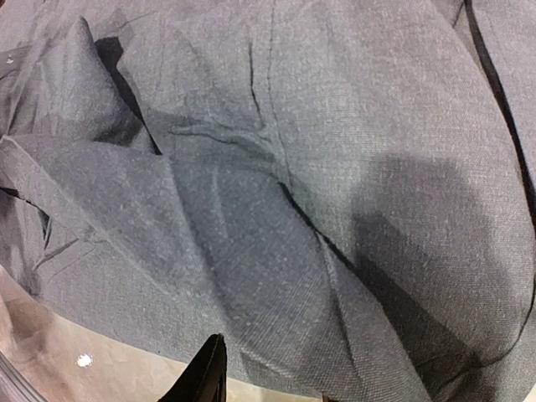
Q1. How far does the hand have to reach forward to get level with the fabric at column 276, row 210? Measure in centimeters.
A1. 3.0 centimeters

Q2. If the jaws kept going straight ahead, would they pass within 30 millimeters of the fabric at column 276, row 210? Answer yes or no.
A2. no

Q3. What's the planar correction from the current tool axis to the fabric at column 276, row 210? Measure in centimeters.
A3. right 0.2 centimeters, up 4.0 centimeters

